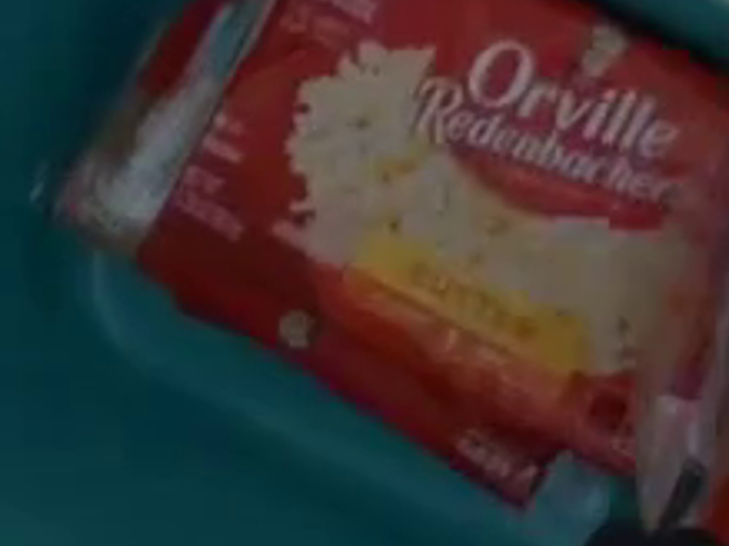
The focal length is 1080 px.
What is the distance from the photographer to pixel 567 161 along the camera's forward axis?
28.1cm

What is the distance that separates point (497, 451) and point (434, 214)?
0.064 m

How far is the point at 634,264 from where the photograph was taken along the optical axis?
0.902 ft

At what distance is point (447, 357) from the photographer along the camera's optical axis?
28.1cm

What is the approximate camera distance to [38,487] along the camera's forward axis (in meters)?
0.261

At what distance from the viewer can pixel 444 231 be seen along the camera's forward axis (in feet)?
0.932

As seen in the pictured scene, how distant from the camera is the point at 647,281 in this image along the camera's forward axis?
0.274 m

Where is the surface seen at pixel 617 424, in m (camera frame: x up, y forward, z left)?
(-0.039, 0.270, -0.065)

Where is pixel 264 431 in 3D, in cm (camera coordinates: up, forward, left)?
(-4.8, 33.1, 2.8)

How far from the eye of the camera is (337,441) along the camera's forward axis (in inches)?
12.93

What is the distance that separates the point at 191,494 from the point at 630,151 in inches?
5.69

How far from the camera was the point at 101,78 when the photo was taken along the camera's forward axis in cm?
32.1

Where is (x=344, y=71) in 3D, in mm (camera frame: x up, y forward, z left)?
(52, 293, 3)

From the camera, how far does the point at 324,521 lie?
30.4 cm
